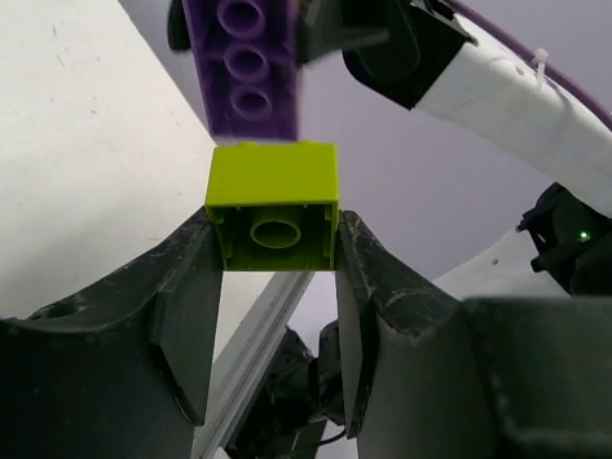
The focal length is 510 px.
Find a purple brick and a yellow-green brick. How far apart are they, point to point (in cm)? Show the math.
Purple brick: pixel (240, 3), depth ≈ 14.4 cm
Yellow-green brick: pixel (272, 203), depth ≈ 12.6 cm
Difference in the image plane ≈ 5.6 cm
Depth difference = 14.4 - 12.6 = 1.8 cm
Total distance = sqrt(difference in the image plane^2 + depth difference^2) = sqrt(5.6^2 + 1.8^2) = 5.9 cm
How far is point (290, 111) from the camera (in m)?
0.165
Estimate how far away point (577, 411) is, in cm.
3.0
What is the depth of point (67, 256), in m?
0.453
